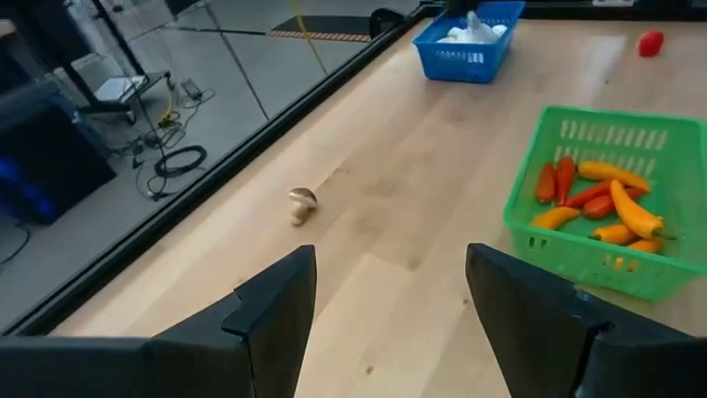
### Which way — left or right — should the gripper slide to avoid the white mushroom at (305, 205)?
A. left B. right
B

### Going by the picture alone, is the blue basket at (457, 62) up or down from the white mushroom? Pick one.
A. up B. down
A

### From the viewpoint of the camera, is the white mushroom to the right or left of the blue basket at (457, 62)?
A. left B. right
A

